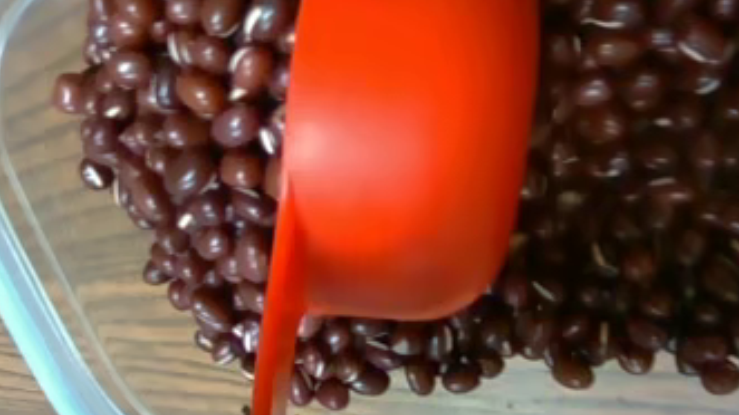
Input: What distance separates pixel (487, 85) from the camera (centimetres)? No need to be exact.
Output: Approximately 9 cm.
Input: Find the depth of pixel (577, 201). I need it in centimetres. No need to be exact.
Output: I'd say 12 cm.
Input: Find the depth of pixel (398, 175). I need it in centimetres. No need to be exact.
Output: Depth: 9 cm.
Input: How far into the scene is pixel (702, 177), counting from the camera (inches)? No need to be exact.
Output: The camera is 4 in from pixel (702, 177).
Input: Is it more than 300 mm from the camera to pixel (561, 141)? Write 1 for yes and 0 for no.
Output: 0
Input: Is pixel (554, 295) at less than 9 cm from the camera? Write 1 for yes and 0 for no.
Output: 0
